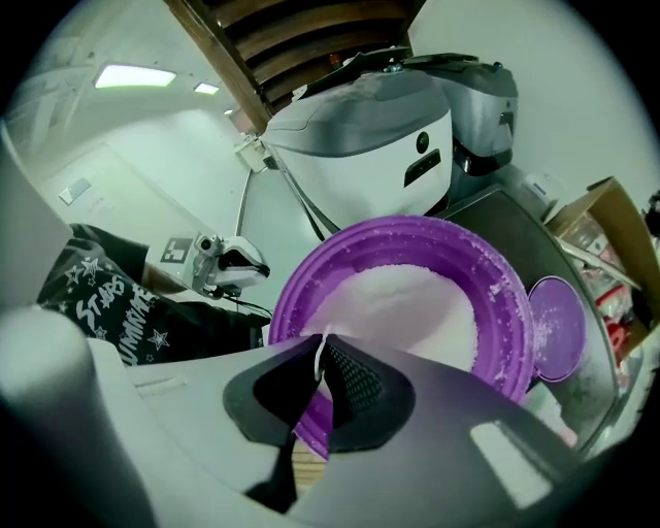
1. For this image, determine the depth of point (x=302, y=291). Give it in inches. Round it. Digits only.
5
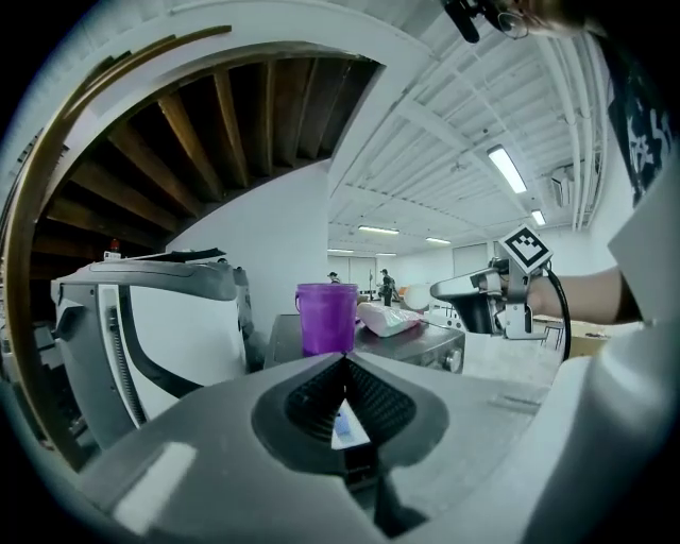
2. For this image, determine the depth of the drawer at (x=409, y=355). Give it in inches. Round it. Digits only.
13
